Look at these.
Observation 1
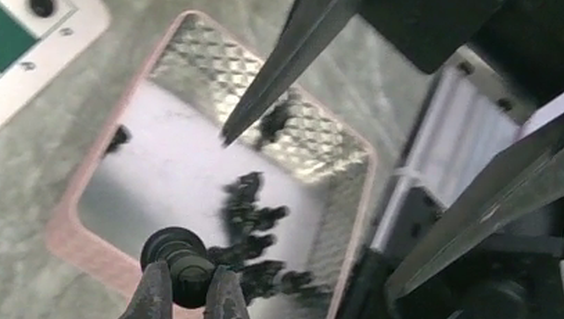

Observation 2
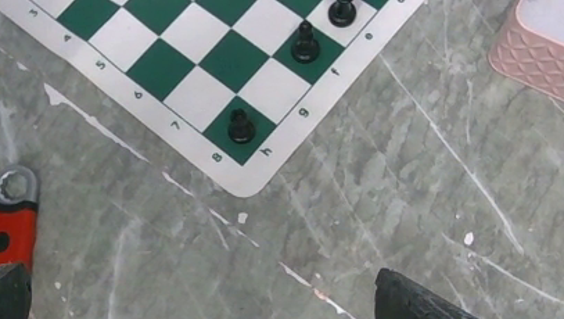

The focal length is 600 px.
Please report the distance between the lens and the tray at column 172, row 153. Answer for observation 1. 39.5 centimetres.
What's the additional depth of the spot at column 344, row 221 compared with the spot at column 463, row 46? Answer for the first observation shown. 20.6 centimetres.
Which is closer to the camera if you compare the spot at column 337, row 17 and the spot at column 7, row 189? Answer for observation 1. The spot at column 337, row 17.
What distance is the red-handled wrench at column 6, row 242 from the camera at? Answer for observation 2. 37.3 centimetres.
